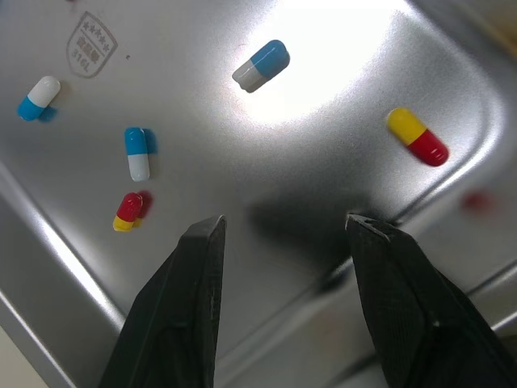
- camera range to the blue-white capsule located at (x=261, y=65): 10 centimetres
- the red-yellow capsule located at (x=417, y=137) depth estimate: 9 centimetres
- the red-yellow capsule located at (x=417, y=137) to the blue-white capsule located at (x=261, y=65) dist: 5 centimetres
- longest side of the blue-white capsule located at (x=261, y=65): 2 centimetres
